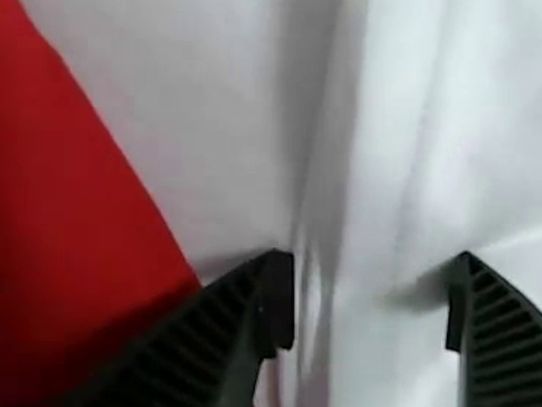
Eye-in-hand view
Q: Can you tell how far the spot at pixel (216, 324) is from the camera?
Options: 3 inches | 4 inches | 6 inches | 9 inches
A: 4 inches
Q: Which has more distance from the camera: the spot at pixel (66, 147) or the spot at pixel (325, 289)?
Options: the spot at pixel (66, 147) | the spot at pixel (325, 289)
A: the spot at pixel (325, 289)
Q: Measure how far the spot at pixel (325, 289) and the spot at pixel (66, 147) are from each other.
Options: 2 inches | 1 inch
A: 2 inches
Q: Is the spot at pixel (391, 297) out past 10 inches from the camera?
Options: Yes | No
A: No
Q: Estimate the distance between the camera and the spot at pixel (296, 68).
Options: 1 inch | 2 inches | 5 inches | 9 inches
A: 5 inches
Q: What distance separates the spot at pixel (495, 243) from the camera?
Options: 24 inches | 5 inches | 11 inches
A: 5 inches
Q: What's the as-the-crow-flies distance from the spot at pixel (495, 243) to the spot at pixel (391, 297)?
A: 1 inch
